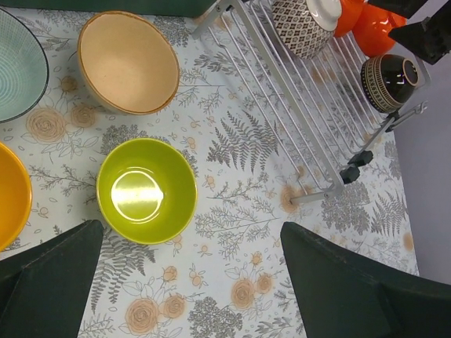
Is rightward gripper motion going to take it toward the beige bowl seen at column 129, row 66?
No.
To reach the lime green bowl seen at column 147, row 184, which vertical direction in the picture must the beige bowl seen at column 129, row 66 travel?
Down.
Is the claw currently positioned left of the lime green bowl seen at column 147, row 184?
No.
